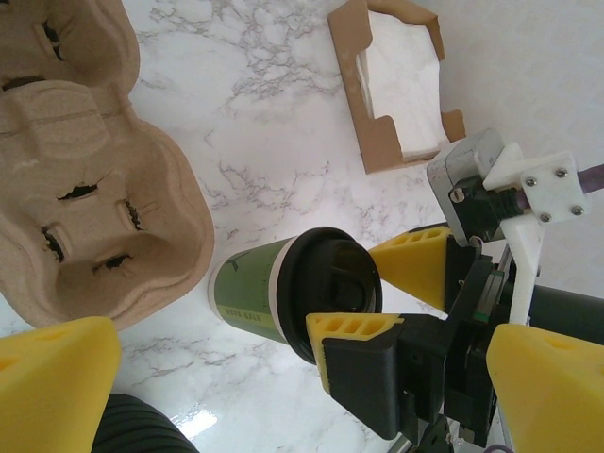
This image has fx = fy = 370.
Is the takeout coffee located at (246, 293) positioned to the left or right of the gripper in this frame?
left
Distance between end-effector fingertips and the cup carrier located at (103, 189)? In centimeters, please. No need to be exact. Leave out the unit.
18
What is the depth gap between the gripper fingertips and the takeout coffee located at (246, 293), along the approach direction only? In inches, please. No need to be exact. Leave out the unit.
5
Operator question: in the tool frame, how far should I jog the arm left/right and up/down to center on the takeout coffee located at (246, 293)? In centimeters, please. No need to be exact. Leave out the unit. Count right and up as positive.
(-4, -9)
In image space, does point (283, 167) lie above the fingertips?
yes
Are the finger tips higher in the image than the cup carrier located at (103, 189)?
no
